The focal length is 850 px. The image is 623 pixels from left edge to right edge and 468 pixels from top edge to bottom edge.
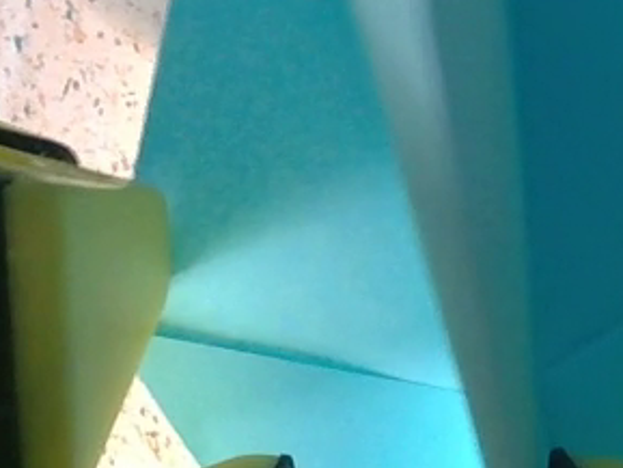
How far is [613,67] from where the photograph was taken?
0.307 feet

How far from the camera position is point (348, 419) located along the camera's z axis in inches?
5.53

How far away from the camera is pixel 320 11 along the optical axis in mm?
123

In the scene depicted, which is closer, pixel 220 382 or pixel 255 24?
pixel 255 24

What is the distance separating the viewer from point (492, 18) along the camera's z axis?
0.10m

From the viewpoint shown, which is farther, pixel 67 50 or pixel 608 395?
pixel 67 50

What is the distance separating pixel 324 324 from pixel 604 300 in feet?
0.16

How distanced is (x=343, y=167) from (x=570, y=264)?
0.123 feet

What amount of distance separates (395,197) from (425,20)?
2.6cm

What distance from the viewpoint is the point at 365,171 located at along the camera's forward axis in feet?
0.40

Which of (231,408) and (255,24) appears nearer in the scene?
(255,24)

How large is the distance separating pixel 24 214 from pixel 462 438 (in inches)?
3.05

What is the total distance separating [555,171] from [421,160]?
0.02 meters

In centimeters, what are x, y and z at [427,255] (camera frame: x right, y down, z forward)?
(1.7, 0.3, 11.9)

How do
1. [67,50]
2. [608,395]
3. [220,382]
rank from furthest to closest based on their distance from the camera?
[67,50]
[220,382]
[608,395]

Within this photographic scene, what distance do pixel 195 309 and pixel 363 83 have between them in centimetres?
5.2

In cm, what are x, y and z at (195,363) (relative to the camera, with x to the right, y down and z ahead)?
(-2.0, 2.3, 15.5)

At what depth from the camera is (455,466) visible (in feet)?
0.42

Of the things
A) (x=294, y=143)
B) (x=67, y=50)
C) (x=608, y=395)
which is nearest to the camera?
(x=608, y=395)

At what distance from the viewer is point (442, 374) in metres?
0.12

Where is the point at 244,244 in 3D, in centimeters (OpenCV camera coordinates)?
(-1.0, 0.2, 13.8)

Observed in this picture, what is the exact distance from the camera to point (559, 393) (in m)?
0.11

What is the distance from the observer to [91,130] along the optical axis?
0.19m
